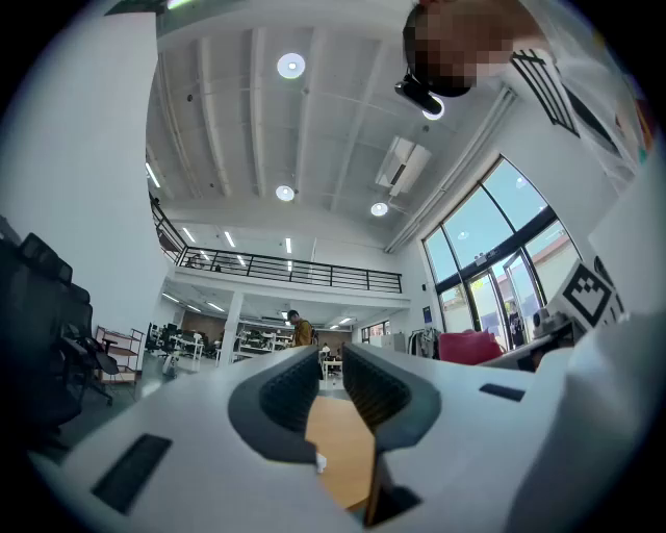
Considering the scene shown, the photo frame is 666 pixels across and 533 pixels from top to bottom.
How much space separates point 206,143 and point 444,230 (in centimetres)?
728.9

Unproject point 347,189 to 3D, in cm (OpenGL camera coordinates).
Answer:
(46.7, 241.9, -468.6)

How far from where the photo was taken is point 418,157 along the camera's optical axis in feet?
10.900

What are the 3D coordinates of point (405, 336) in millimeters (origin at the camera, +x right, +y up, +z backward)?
(2388, -2313, -4634)

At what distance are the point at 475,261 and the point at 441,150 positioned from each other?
3137 mm

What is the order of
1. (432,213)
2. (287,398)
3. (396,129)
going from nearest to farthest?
(287,398), (396,129), (432,213)

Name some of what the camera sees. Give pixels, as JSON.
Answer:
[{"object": "hall", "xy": [303, 332]}, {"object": "table", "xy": [338, 449]}]

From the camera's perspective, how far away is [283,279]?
14.333 feet

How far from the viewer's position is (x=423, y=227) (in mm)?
4615

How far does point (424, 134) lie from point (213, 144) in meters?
5.464

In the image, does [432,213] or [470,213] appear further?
[432,213]

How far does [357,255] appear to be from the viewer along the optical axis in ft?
17.984

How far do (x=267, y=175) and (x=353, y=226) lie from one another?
335.6 centimetres

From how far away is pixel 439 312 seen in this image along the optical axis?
3.853 metres

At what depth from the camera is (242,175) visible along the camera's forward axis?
412.4 cm

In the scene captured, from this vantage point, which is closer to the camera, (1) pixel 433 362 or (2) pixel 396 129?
(1) pixel 433 362

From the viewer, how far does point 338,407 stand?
679 millimetres

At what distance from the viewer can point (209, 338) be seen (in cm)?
464.0
